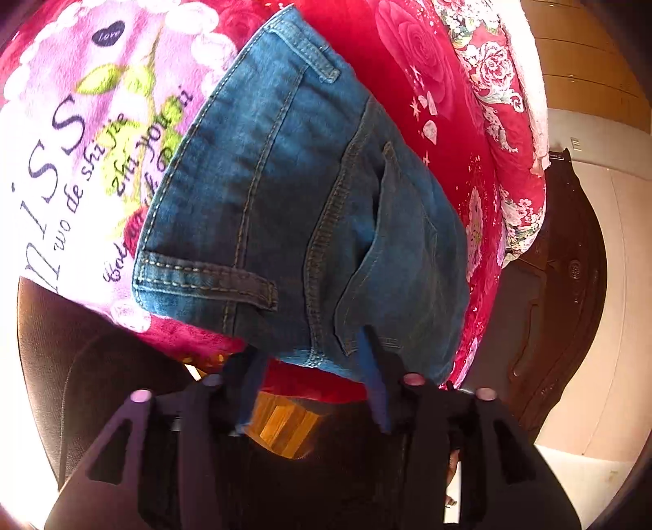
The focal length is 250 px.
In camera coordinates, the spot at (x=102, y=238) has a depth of 3.4 in.
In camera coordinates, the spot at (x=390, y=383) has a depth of 3.1 in.
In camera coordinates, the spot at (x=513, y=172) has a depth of 22.2 in.
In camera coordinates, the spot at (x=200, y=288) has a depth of 3.5 in.
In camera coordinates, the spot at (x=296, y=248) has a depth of 4.7 in.
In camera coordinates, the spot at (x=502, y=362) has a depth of 35.5 in.
